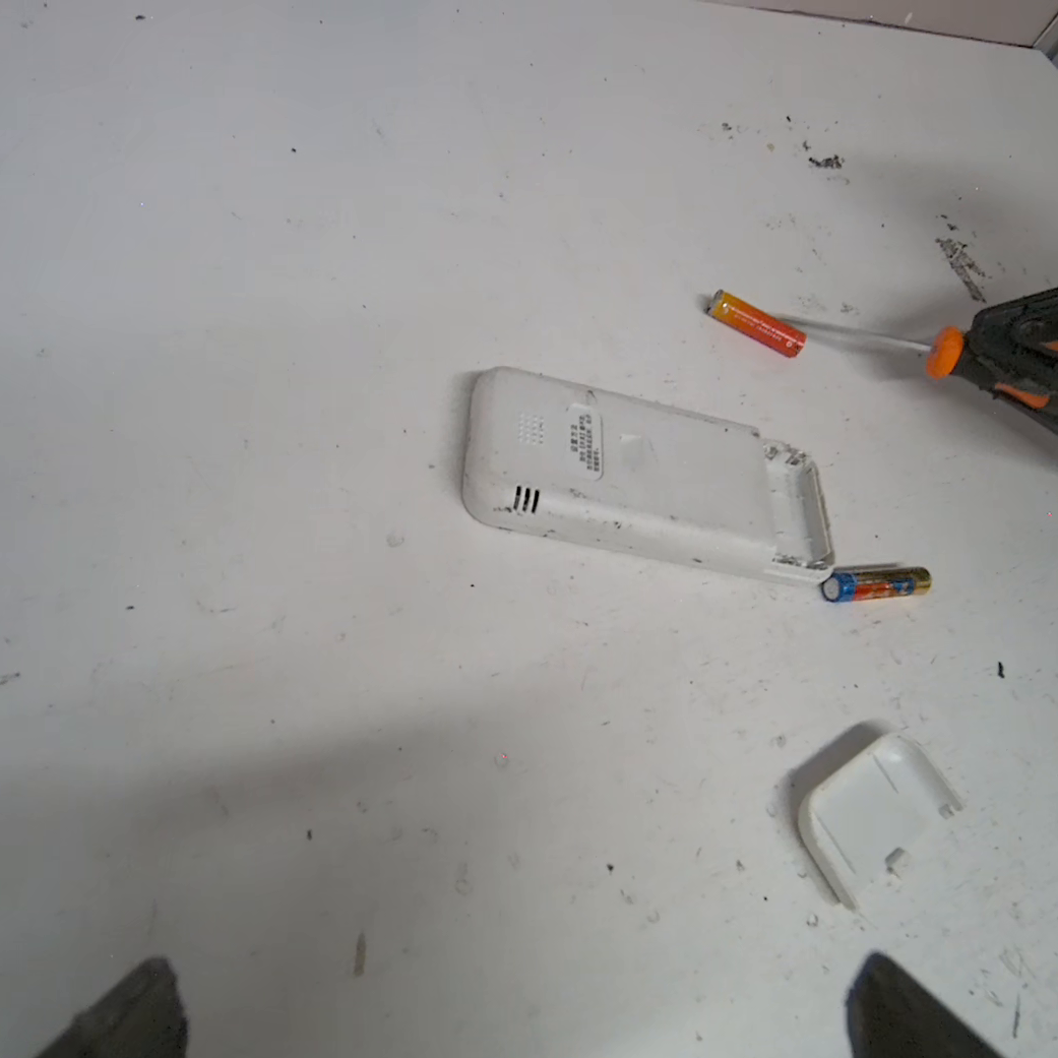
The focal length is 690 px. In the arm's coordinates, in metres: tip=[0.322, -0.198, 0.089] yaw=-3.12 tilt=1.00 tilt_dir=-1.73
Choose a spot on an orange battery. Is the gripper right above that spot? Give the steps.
Orange battery: pixel (755, 323)
Where the gripper would land: (417, 997)
Error right in the image ≈ 0.129 m
Error up in the image ≈ 0.234 m
Image right, in the arm's axes = (cos(yaw), sin(yaw)) = (cos(-3.12), sin(-3.12)) = (-1.000, -0.022)
Image up, in the arm's axes = (-sin(yaw), cos(yaw)) = (0.022, -1.000)
Move = error right · image right + error up · image up = 0.129 · (-1.000, -0.022) + 0.234 · (0.022, -1.000) = (-0.124, -0.237) m
Goal = tip + move = (0.322, -0.198) + (-0.124, -0.237) = (0.198, -0.435) m
Distance to move = √((-0.124)² + (-0.237)²) = 0.267 m
Lined up (within 0.02 m)? 0.267 ≥ 0.02, so no
